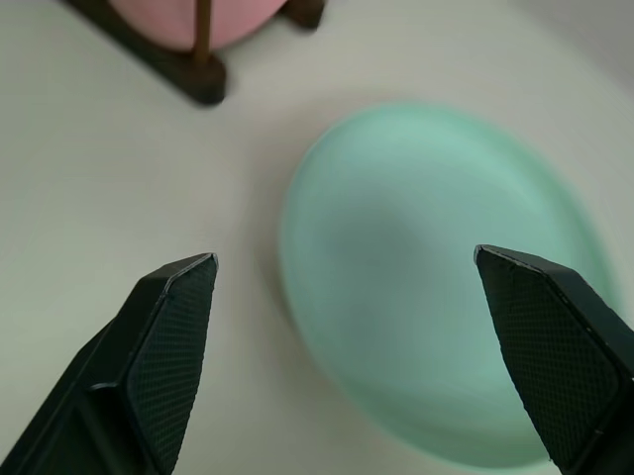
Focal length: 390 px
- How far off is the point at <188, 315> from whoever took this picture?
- 8.1 centimetres.
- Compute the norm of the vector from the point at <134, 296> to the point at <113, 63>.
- 20.8 centimetres.
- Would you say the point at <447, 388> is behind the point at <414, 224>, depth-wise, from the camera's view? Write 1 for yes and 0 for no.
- 0
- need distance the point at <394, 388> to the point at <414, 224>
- 9.5 centimetres.
